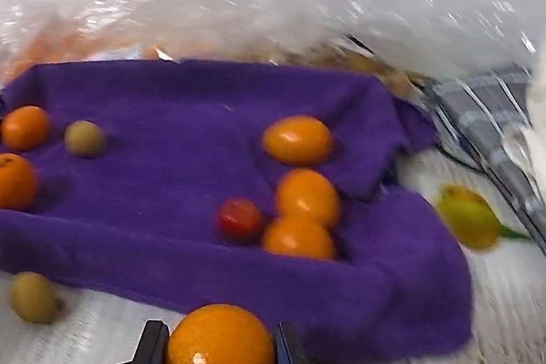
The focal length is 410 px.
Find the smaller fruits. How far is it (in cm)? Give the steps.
Location: (307, 195)
Edges: (277, 187), (339, 205)
Apparent size = sqrt((339 - 277)^2 + (205 - 187)^2) = 65 px
Real size: about 3.4 cm
Distance from the camera = focal length * real size / apparent size = 410 * 3.4 / 65 = 21.4 cm
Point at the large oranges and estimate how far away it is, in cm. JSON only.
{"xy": [3, 181], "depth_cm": 22.0}
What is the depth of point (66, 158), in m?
0.282
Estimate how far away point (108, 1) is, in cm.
35.7
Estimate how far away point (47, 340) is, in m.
0.178
